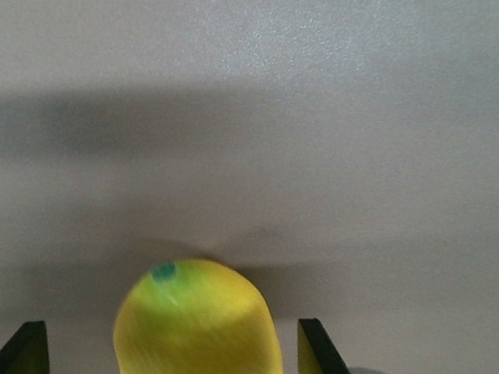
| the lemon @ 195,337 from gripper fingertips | 23 millimeters |
